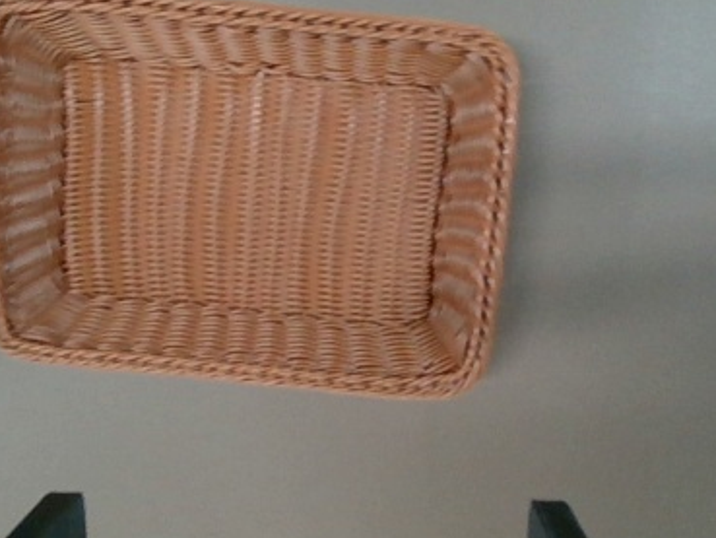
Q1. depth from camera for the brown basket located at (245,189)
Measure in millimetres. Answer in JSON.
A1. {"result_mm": 545}

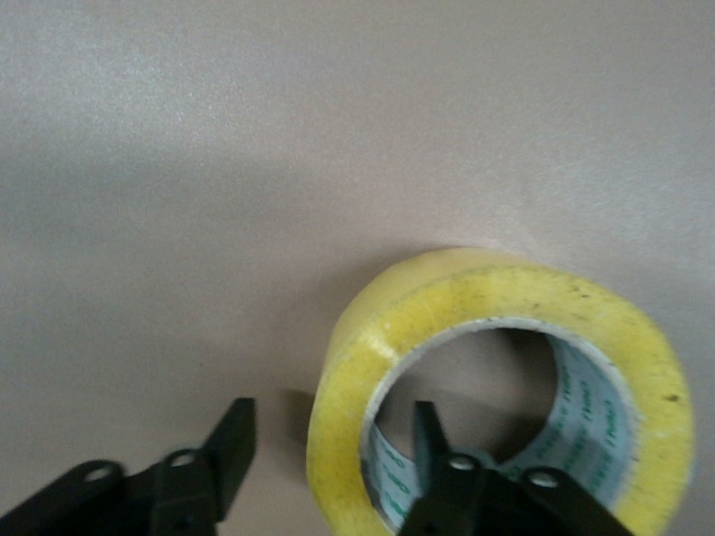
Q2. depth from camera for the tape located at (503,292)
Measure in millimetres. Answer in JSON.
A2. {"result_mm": 113}

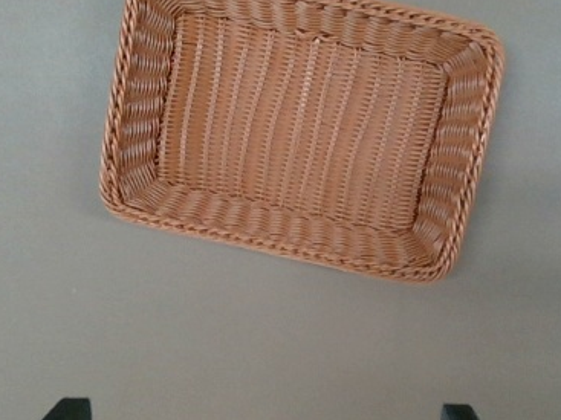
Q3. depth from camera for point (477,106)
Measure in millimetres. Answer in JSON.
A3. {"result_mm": 540}

